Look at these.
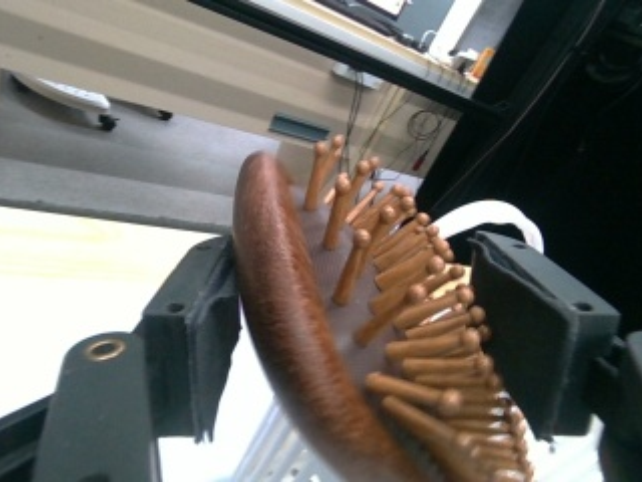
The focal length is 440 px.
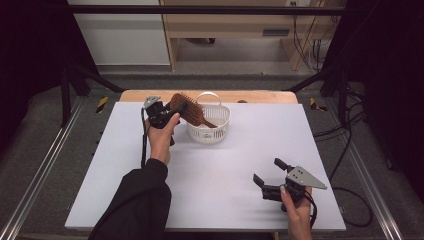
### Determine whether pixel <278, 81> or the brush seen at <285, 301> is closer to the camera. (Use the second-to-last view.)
the brush seen at <285, 301>

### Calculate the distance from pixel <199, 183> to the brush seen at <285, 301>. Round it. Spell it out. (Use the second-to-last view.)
one hundred sixty-three centimetres

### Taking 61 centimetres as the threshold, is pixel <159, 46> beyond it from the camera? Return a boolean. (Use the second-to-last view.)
true

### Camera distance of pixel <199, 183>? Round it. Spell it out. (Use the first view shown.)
one hundred sixty-two centimetres

